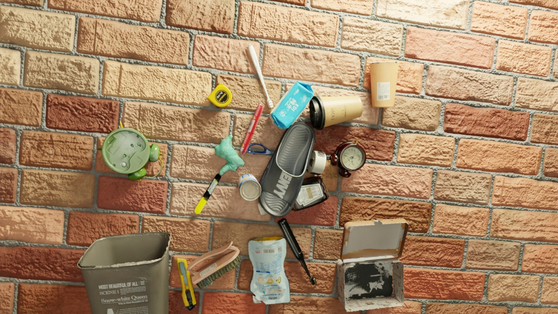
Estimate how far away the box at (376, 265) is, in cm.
111.5
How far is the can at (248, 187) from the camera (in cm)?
103.9
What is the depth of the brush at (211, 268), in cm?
107.8
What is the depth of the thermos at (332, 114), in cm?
108.3
